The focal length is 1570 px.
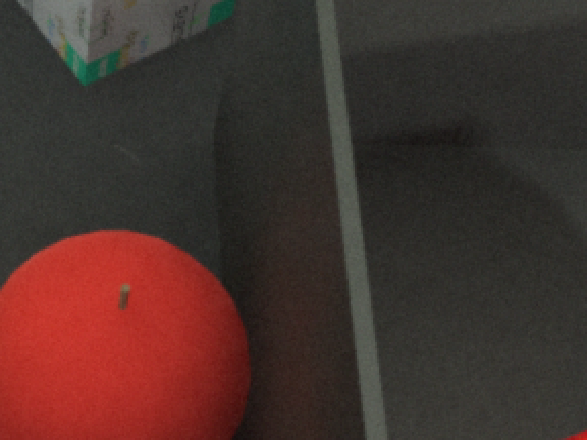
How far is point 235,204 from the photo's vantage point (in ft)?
1.688

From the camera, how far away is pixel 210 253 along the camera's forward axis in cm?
54.6

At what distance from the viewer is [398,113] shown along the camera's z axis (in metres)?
0.564

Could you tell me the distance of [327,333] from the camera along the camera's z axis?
1.210 ft

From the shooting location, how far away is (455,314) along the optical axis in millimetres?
546

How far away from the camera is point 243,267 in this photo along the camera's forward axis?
19.47 inches

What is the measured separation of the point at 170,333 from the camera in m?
0.442
